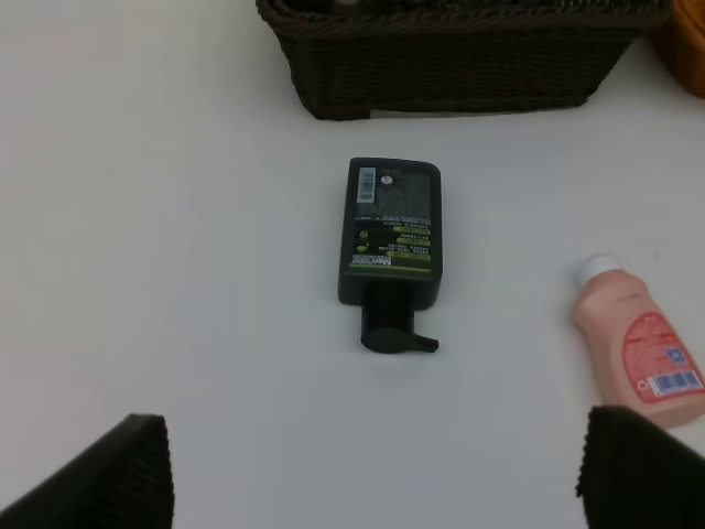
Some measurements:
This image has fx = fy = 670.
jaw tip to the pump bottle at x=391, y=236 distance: 30 cm
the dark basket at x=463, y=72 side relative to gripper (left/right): right
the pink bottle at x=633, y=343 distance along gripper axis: 24 cm
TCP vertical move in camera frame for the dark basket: up
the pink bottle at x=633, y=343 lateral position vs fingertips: 16 cm right
